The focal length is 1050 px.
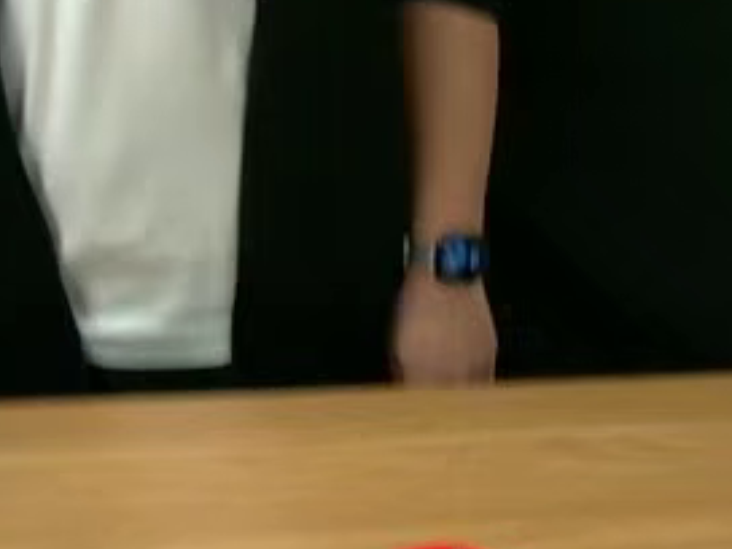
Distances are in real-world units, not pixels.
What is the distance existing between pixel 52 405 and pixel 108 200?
143 millimetres

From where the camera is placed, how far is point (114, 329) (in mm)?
769

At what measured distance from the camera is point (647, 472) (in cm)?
59.7

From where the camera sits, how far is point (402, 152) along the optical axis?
71.6 cm

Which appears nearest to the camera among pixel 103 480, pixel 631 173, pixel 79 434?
pixel 103 480

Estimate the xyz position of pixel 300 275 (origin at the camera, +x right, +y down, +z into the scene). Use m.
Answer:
(-0.043, 0.001, 0.735)

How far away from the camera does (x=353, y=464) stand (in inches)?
25.14

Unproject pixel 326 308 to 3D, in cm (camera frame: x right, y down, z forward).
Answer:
(-2.5, 2.4, 74.5)

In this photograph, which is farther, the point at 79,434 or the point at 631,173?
the point at 631,173

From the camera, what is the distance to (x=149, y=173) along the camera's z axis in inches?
28.00

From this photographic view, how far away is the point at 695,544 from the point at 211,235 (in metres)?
0.38

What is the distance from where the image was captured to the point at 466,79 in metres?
0.70

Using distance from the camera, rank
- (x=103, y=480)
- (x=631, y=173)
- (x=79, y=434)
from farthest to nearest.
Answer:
(x=631, y=173), (x=79, y=434), (x=103, y=480)

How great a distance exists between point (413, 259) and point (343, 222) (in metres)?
0.06

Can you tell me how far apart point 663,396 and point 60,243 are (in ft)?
1.38

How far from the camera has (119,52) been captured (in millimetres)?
675

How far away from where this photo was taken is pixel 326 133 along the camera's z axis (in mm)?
692

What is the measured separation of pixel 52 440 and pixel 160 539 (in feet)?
0.46

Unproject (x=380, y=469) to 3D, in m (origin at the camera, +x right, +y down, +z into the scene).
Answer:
(0.010, 0.117, 0.630)

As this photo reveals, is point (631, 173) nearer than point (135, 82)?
No

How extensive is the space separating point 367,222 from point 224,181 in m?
0.10

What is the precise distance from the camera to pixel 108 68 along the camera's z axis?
68.0cm
